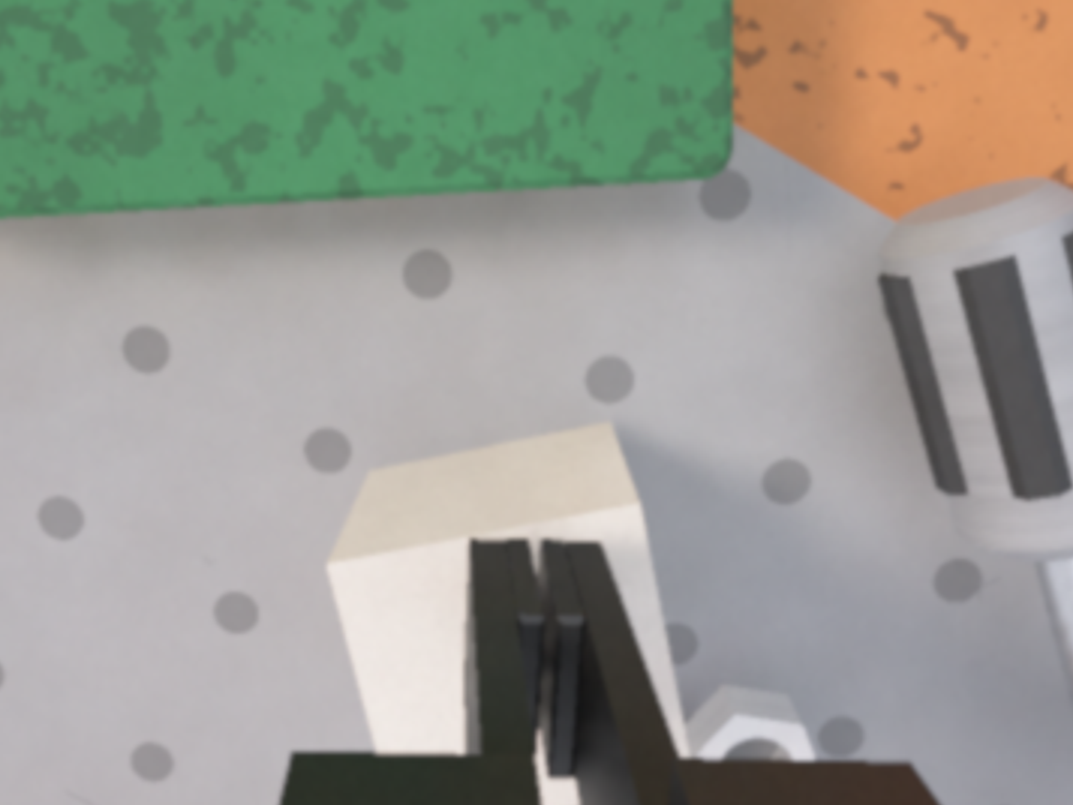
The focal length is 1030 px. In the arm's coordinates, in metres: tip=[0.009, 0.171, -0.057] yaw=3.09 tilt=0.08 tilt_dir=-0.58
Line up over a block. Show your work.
Block: pixel (425, 560)
Where the gripper would land: (529, 583)
Offset right in the picture: about -0.011 m
Offset up in the picture: about 0.002 m
Picture right, in the arm's axes = (cos(yaw), sin(yaw)) = (cos(3.09), sin(3.09)) = (-0.999, 0.052)
Picture up, in the arm's axes = (-sin(yaw), cos(yaw)) = (-0.052, -0.999)
Move = offset right * picture right + offset up * picture up = -0.011 * (-0.999, 0.052) + 0.002 * (-0.052, -0.999) = (0.011, -0.003) m
Goal = tip + move = (0.009, 0.171) + (0.011, -0.003) = (0.020, 0.168) m
Length of the move = sqrt(0.011^2 + (-0.003)^2) = 0.011 m
Lined up before the move (within 0.02 m)? 0.011 < 0.02, so yes
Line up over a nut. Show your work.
Nut: pixel (746, 719)
Where the gripper would land: (529, 583)
Offset right in the picture: about 0.032 m
Offset up in the picture: about -0.028 m
Picture right, in the arm's axes = (cos(yaw), sin(yaw)) = (cos(3.09), sin(3.09)) = (-0.999, 0.052)
Picture up, in the arm's axes = (-sin(yaw), cos(yaw)) = (-0.052, -0.999)
Move = offset right * picture right + offset up * picture up = 0.032 * (-0.999, 0.052) + (-0.028) * (-0.052, -0.999) = (-0.031, 0.030) m
Goal = tip + move = (0.009, 0.171) + (-0.031, 0.030) = (-0.022, 0.201) m
Length of the move = sqrt((-0.031)^2 + 0.030^2) = 0.043 m
Lined up before the move (within 0.02 m)? 0.043 >= 0.02, so no
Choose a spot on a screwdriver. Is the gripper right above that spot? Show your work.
Screwdriver: pixel (1032, 419)
Where the gripper would land: (529, 583)
Offset right in the picture: about 0.055 m
Offset up in the picture: about 0.018 m
Picture right, in the arm's axes = (cos(yaw), sin(yaw)) = (cos(3.09), sin(3.09)) = (-0.999, 0.052)
Picture up, in the arm's axes = (-sin(yaw), cos(yaw)) = (-0.052, -0.999)
Move = offset right * picture right + offset up * picture up = 0.055 * (-0.999, 0.052) + 0.018 * (-0.052, -0.999) = (-0.056, -0.015) m
Goal = tip + move = (0.009, 0.171) + (-0.056, -0.015) = (-0.047, 0.156) m
Length of the move = sqrt((-0.056)^2 + (-0.015)^2) = 0.058 m
Lined up (within 0.02 m)? 0.058 >= 0.02, so no
